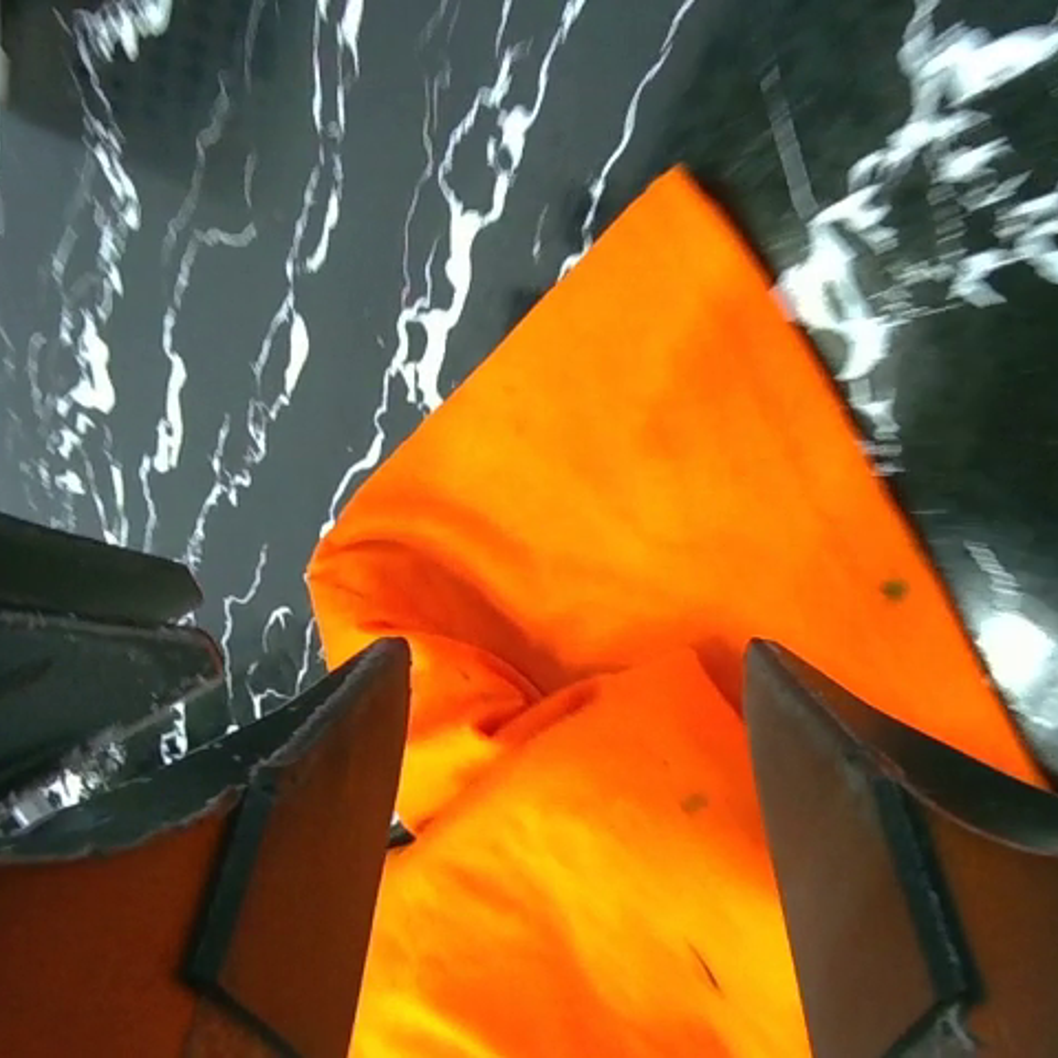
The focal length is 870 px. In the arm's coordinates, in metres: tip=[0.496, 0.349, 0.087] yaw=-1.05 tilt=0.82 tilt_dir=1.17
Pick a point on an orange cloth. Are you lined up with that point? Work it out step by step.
Orange cloth: pixel (646, 494)
Going straight down, the gripper lands at: (738, 558)
Error right in the image ≈ -0.025 m
Error up in the image ≈ 0.013 m
Image right, in the arm's axes = (cos(yaw), sin(yaw)) = (cos(-1.05), sin(-1.05)) = (0.498, -0.867)
Image up, in the arm's axes = (-sin(yaw), cos(yaw)) = (0.867, 0.498)
Move = error right × image right + error up × image up = -0.025 × (0.498, -0.867) + 0.013 × (0.867, 0.498) = (-0.001, 0.028) m
Target = tip + move = (0.496, 0.349) + (-0.001, 0.028) = (0.495, 0.377) m
Distance to move = √((-0.001)² + 0.028²) = 0.028 m
Lined up (within 0.02 m)? 0.028 ≥ 0.02, so no
